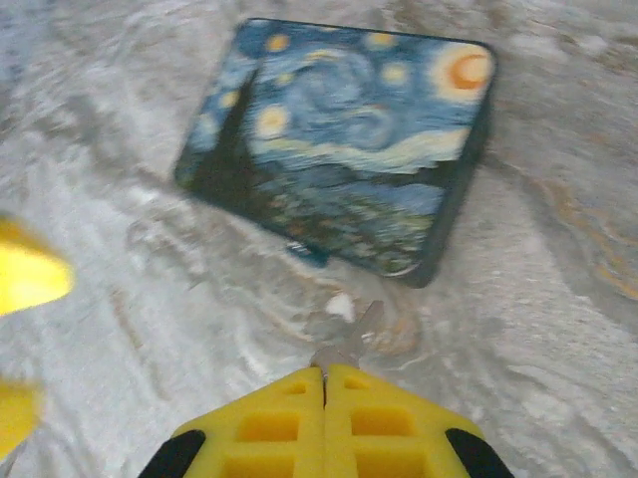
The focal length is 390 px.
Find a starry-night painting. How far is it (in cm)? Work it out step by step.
Pixel: (340, 154)
Opposite edges: (289, 236), (370, 30)
Size in pixels = √((370 - 289)² + (236 - 30)²) = 221 px
Actual size ≈ 12.7 cm
Distance = focal length × actual size / size in pixels = 390 × 12.7 / 221 = 22.4 cm
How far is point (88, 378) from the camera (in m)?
0.346
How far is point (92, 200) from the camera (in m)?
0.397
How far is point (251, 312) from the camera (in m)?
0.297
